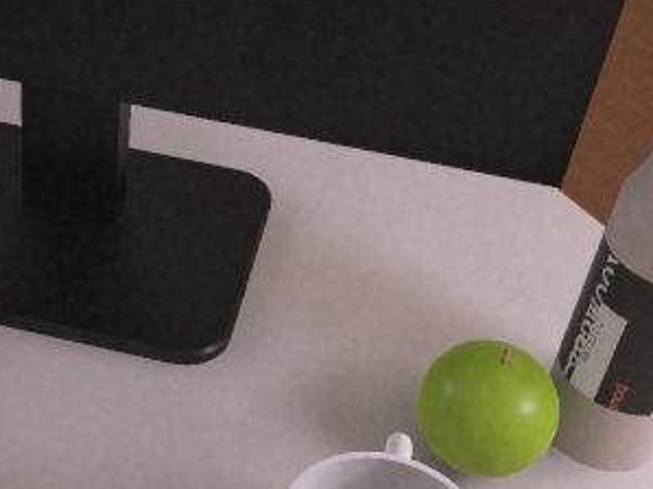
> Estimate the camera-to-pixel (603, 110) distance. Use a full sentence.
From the lens, pixel (603, 110) is about 2752 mm away.
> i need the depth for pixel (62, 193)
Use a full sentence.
Pixel (62, 193) lies at roughly 640 mm from the camera.
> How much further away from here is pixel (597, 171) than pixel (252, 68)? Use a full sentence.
Relative to pixel (252, 68), pixel (597, 171) is further back by 1979 mm.
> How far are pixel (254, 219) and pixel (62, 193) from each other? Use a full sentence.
Measured in 3D, the distance from pixel (254, 219) to pixel (62, 193) is 113 mm.
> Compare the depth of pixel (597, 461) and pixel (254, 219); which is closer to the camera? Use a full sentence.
Of pixel (597, 461) and pixel (254, 219), nearest the camera position is pixel (597, 461).
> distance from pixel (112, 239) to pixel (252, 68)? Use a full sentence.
The 3D distance between pixel (112, 239) and pixel (252, 68) comes to 139 mm.
